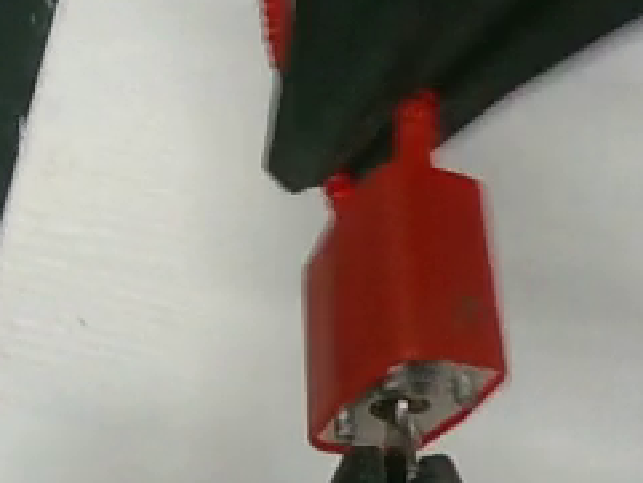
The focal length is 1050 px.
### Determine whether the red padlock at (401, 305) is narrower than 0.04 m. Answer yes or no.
yes

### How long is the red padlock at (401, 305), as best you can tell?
about 0.040 m

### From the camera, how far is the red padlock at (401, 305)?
about 0.137 m

